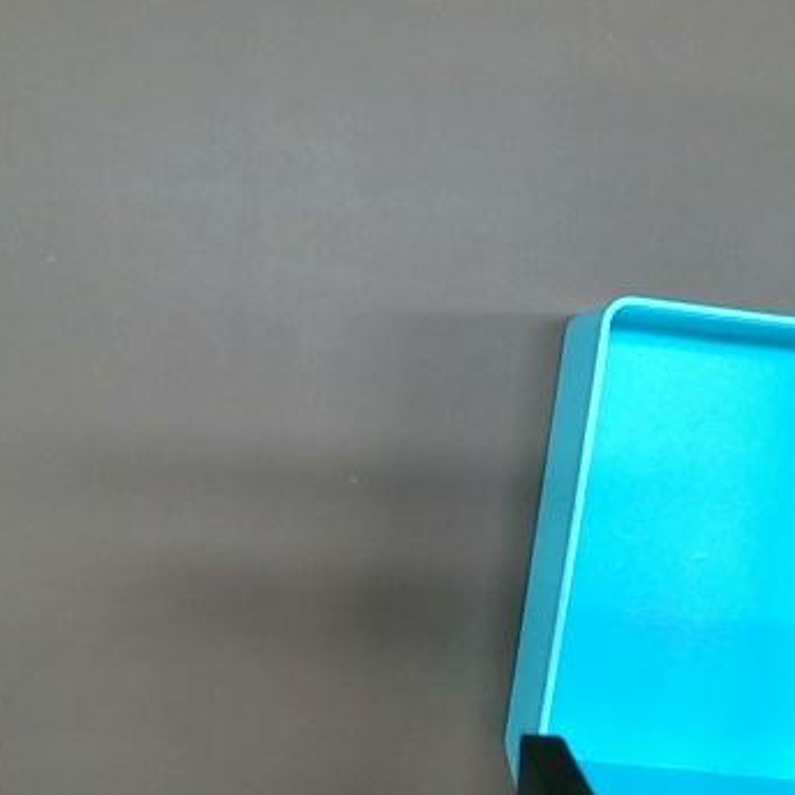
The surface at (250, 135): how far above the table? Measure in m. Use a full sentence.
Measured up from the table, the surface at (250, 135) is at 0.000 metres.

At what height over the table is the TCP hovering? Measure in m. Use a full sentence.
The fingertips are 0.418 metres off the table.

